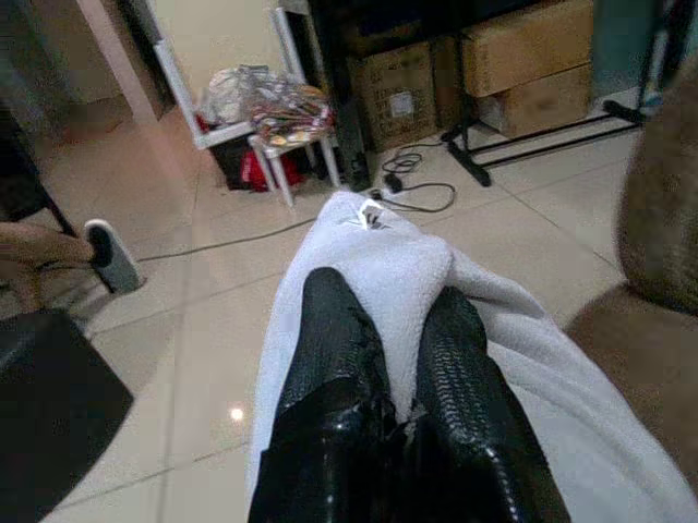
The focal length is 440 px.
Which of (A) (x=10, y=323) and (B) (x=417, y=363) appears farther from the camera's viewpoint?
(A) (x=10, y=323)

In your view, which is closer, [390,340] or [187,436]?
[390,340]

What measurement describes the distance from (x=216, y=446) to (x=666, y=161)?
36.36 inches

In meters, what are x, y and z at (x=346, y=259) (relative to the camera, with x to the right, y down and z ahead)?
(-0.001, 0.000, 0.093)

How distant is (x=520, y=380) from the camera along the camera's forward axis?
0.347 feet

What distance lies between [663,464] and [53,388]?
107.7cm

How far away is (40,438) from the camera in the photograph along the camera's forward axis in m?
0.883

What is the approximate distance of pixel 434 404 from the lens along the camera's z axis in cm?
6.0

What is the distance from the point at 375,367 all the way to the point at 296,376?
1.1cm

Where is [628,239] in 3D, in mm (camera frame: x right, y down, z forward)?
(307, -21, 491)

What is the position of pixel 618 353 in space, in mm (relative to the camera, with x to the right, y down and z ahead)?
(272, 98, 451)

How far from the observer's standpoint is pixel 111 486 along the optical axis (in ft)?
3.025

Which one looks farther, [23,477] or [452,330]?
[23,477]

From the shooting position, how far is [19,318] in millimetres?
919

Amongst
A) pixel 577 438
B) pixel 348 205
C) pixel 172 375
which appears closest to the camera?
pixel 577 438

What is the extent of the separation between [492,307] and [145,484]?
1023 mm

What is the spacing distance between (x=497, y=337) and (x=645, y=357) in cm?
41.6

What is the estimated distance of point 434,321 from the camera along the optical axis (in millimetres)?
70

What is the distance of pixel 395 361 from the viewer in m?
0.066

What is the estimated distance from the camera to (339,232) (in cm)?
12.0

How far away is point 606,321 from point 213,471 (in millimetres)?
780

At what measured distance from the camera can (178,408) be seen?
1045 millimetres

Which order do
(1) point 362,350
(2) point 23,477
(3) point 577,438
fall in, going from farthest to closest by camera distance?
(2) point 23,477
(3) point 577,438
(1) point 362,350
